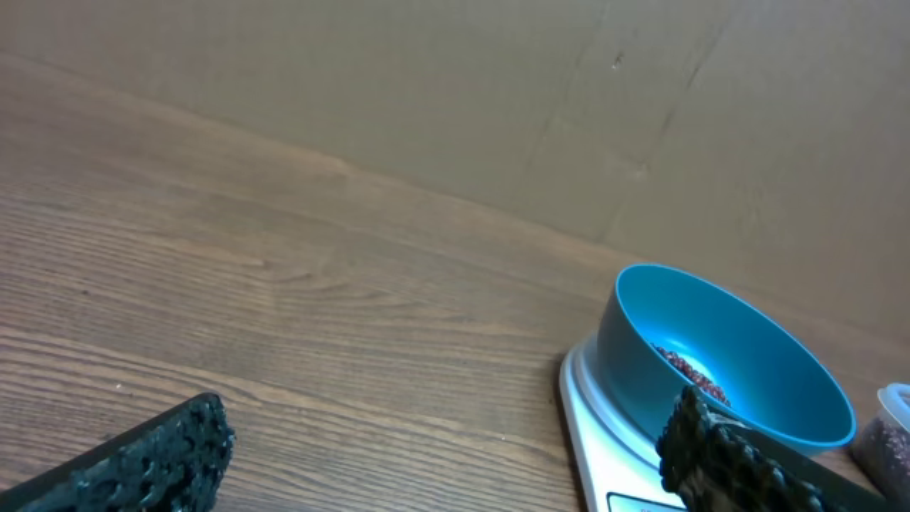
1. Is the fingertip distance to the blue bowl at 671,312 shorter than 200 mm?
No.
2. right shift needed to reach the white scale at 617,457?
Yes.
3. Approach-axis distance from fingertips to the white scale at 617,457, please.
Looks like 14.5 cm.
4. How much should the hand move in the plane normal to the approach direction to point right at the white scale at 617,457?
You'd move 10.7 cm right and 18.0 cm down.
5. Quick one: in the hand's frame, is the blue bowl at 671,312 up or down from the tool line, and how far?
You'd move 14.3 cm down.
